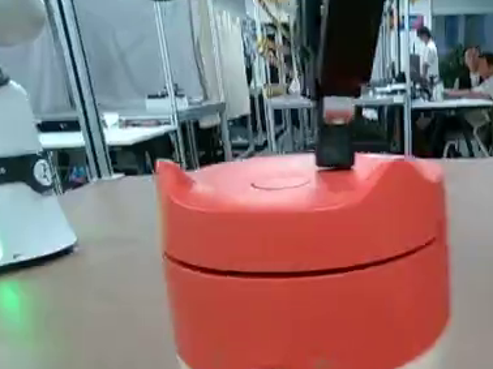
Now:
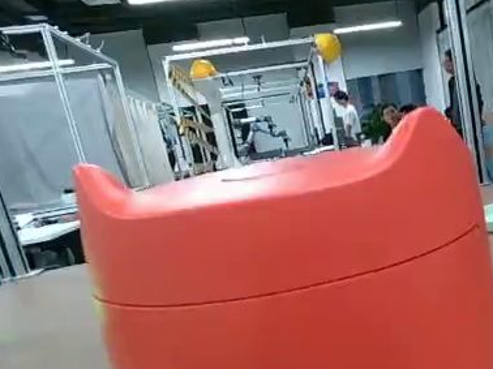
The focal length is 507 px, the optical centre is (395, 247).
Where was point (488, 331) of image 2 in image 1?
[428, 320]
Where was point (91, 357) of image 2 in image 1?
[155, 266]
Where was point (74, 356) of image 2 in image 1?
[142, 262]
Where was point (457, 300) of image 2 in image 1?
[402, 296]
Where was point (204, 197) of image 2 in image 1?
[236, 203]
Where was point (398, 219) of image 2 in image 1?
[363, 238]
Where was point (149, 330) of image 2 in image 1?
[192, 282]
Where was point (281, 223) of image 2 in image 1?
[281, 231]
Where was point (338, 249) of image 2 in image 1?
[318, 253]
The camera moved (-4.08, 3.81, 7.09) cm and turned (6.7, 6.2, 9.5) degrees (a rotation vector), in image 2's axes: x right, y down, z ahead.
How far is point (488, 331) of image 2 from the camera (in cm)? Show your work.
Same point in image 1: (428, 320)
Lens distortion: small
With the camera's turn undone = (428, 320) rotated by (-6.7, -6.2, -9.5) degrees = (390, 379)
Shift in x = 390 - 488 = -98 px
Pixels from centre = 390 - 395 = -5 px
Depth = (focal length × move right - pixels from centre × move ahead) / shift = (507 × (-4.08) - (-5) × 7.09) / (-98) = (-2068.56 - (-35.45)) / (-98) = -2033.11 / (-98) = 20.7 cm
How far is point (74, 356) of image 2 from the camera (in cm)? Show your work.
Same point in image 1: (142, 262)
Lens distortion: small
With the camera's turn undone = (142, 262) rotated by (-6.7, -6.2, -9.5) degrees = (76, 374)
Shift in y = 374 - 356 = 18 px
Pixels from centre = 374 - 247 = 127 px
Depth = (focal length × move down - pixels from centre × move ahead) / shift = (507 × 3.81 - 127 × 7.09) / 18 = (1931.67 - 900.43) / 18 = 1031.24 / 18 = 57.3 cm
